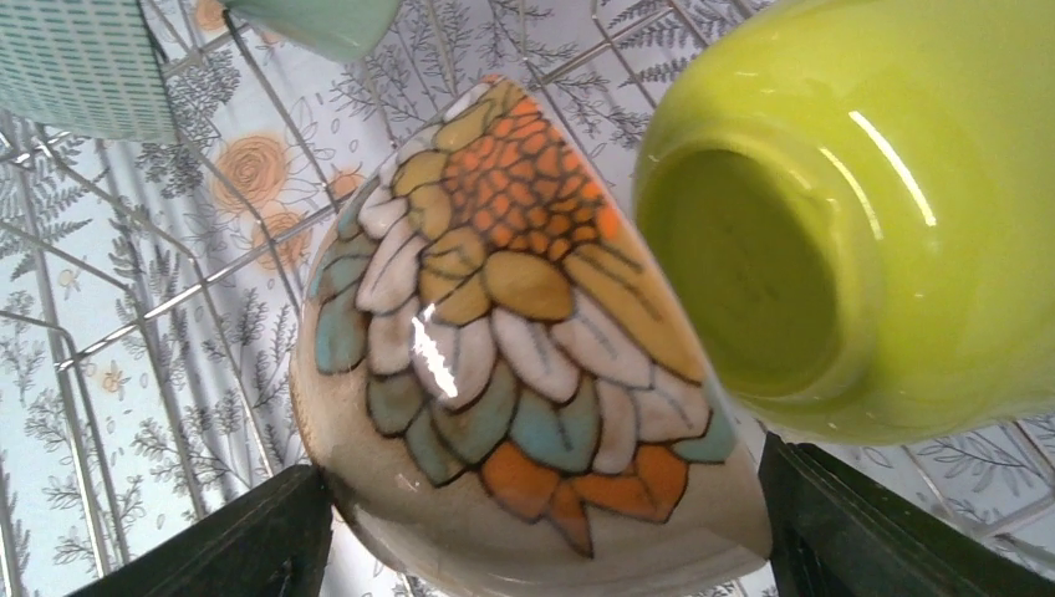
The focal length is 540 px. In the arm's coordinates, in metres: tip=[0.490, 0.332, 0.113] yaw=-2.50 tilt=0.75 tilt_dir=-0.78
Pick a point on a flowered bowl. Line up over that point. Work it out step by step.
Flowered bowl: pixel (529, 453)
Where the gripper would land: (540, 493)
Error right in the picture: about 0.003 m
Error up in the picture: about 0.007 m
Picture right, in the arm's axes = (cos(yaw), sin(yaw)) = (cos(-2.50), sin(-2.50)) = (-0.801, -0.598)
Picture up, in the arm's axes = (-sin(yaw), cos(yaw)) = (0.598, -0.801)
Move = error right * picture right + error up * picture up = 0.003 * (-0.801, -0.598) + 0.007 * (0.598, -0.801) = (0.002, -0.007) m
New position = tip + move = (0.490, 0.332) + (0.002, -0.007) = (0.492, 0.325) m
Distance to move = sqrt(0.002^2 + (-0.007)^2) = 0.007 m
Lined up before the move (within 0.02 m)? 0.007 < 0.02, so yes
